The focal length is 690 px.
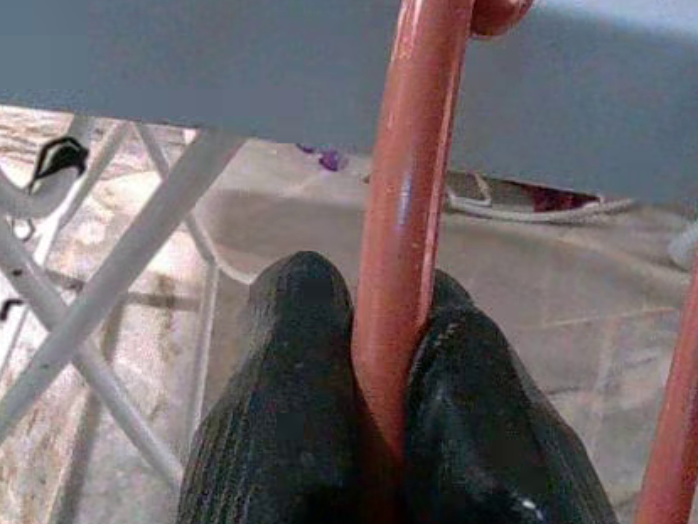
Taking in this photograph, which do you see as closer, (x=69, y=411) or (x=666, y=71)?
(x=666, y=71)

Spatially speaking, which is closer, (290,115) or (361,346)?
(361,346)

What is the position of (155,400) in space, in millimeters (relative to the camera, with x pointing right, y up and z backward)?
(-254, -182, -883)

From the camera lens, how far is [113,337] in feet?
3.078

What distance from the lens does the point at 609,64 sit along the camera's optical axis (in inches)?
5.06

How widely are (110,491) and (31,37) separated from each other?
0.766 meters

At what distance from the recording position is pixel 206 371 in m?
0.930

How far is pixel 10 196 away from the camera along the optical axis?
0.471 metres

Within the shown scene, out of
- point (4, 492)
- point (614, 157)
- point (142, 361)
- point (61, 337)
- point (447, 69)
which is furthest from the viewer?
point (142, 361)

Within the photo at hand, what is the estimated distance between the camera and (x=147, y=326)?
966 mm

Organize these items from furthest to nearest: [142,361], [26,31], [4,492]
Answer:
[142,361] → [4,492] → [26,31]

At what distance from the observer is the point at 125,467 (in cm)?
80.8

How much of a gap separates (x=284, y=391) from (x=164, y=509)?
801 millimetres

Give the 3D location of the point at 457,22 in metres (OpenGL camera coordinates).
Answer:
(0.013, 0.030, -0.088)

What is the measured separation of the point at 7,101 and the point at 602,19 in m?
0.110

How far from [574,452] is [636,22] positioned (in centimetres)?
9.1

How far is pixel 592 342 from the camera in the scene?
1.141m

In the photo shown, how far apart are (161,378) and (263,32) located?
0.846 meters

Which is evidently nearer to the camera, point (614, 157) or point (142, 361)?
point (614, 157)

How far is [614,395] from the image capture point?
1070 mm

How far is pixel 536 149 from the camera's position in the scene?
14.1 centimetres

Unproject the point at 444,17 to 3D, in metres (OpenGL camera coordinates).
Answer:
(0.012, 0.030, -0.087)
